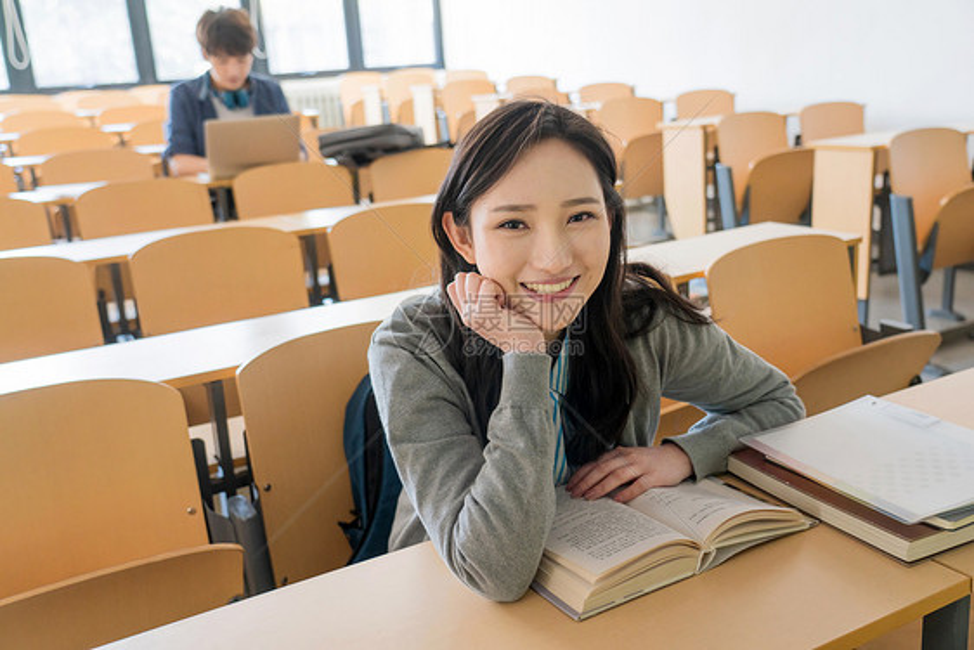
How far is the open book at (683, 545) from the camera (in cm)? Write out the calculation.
Edges: (552, 603), (793, 508)
Actual size ≈ 27.5 cm
Apparent size = √((793 - 552)² + (603 - 508)²) = 259 px
Focal length ≈ 820 px
Depth = focal length · actual size / apparent size = 820 · 27.5 / 259 = 87.1 cm
